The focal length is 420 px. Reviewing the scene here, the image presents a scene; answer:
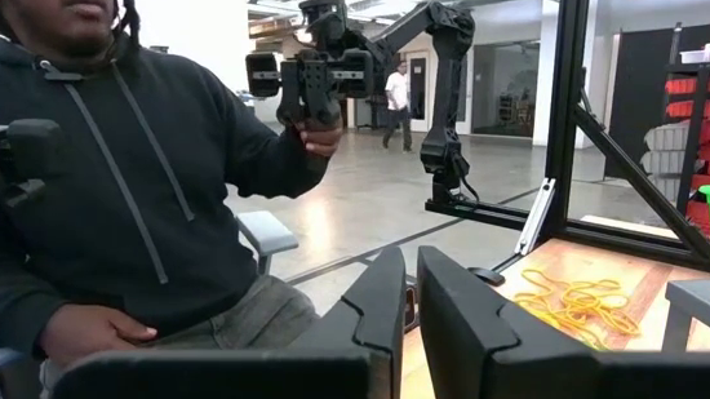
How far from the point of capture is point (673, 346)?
0.240m

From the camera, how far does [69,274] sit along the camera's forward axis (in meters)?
0.505

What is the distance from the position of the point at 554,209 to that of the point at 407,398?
0.512m

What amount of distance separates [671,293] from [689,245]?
19.42 inches

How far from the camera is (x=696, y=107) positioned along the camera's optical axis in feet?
7.073

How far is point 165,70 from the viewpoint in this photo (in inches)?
23.18

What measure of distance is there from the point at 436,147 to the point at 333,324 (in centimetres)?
82.9

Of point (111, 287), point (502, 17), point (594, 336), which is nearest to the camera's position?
point (594, 336)

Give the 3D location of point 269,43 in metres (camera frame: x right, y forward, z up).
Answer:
(-1.013, 4.937, 1.852)

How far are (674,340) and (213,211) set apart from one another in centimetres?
55.1

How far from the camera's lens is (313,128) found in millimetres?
526

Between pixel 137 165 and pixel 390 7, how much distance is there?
5067mm

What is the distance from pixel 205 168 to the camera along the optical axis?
599 mm

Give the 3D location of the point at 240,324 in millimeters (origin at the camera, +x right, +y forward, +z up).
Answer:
(-165, 613, -181)

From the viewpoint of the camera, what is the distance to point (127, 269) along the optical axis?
52.9 centimetres

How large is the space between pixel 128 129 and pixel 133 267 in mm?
174

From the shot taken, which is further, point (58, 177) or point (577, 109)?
point (577, 109)

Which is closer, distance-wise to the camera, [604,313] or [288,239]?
[604,313]

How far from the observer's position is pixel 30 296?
0.456m

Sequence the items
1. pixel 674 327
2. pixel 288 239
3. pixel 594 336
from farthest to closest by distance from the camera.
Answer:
pixel 288 239 > pixel 594 336 > pixel 674 327

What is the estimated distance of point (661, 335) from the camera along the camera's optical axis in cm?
44.8

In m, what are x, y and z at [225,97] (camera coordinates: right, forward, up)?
(-0.201, 0.651, 0.159)

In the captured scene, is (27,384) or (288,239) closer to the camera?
(27,384)
